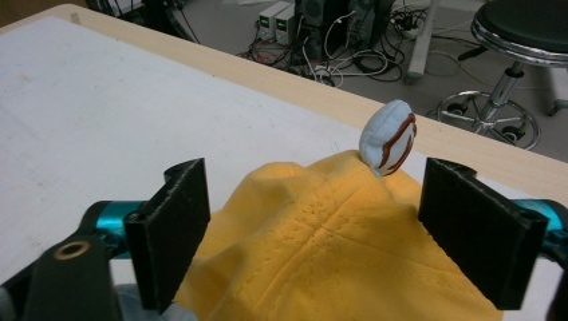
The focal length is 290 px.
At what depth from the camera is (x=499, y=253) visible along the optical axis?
6.5 centimetres

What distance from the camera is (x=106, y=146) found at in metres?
0.293

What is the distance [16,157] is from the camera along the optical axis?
28.9 cm

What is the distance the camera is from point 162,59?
396 millimetres

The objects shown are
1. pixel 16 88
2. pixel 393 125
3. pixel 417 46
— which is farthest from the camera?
pixel 417 46

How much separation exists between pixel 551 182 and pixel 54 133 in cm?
48.8

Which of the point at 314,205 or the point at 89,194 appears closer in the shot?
the point at 314,205

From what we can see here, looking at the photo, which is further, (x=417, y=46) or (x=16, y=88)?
(x=417, y=46)

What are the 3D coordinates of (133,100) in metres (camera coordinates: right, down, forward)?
(-0.177, -0.069, 0.340)

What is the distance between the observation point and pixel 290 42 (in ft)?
5.345

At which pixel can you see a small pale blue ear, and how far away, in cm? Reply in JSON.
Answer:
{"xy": [387, 138], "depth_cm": 10.7}

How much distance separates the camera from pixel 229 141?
28.9cm

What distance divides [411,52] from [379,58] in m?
0.196

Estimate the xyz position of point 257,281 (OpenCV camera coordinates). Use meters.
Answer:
(-0.007, 0.033, 0.078)

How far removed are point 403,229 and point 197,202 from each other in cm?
6.7

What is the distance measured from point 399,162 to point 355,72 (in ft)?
4.771

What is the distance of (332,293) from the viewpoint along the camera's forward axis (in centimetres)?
8.7

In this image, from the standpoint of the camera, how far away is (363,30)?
150.6 cm
